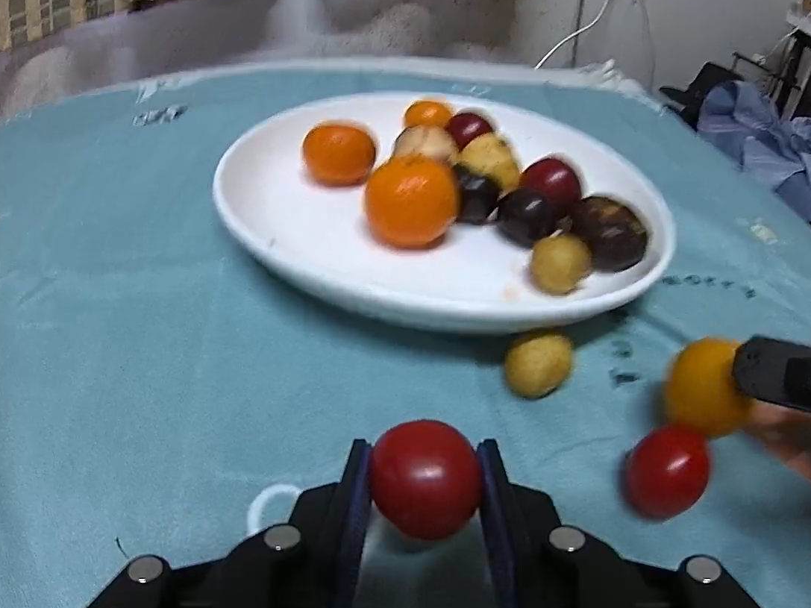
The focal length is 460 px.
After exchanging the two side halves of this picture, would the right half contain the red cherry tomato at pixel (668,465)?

No

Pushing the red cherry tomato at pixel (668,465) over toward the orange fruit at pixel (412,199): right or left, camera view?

Left

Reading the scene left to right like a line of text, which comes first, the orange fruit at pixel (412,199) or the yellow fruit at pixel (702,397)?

The orange fruit

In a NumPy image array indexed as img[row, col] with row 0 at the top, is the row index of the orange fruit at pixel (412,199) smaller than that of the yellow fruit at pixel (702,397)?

Yes

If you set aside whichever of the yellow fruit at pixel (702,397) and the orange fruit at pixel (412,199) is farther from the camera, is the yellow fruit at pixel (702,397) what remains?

Yes

